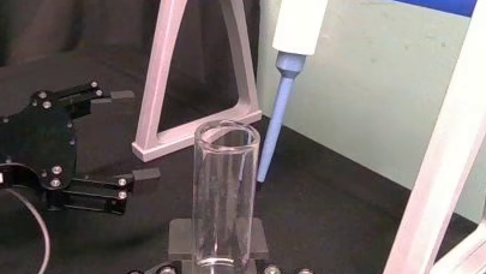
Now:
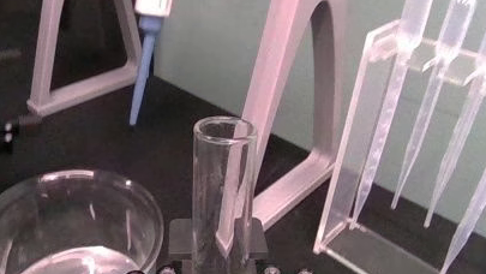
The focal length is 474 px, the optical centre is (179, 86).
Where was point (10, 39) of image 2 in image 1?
[112, 73]
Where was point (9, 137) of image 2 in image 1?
[123, 194]
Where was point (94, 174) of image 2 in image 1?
hidden
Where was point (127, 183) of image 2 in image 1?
out of view
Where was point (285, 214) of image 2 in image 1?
out of view
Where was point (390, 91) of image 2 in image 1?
out of view
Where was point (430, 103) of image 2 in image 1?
out of view
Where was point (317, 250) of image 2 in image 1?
out of view
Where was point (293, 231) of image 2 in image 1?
out of view
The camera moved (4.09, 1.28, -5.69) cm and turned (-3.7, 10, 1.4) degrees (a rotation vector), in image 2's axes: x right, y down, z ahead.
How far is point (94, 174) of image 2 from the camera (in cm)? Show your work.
Match in image 1: hidden, so can't triangulate
Estimated depth ≈ 27.5 cm
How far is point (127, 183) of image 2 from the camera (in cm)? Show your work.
Match in image 1: out of view, so can't triangulate
Estimated depth ≈ 27.0 cm
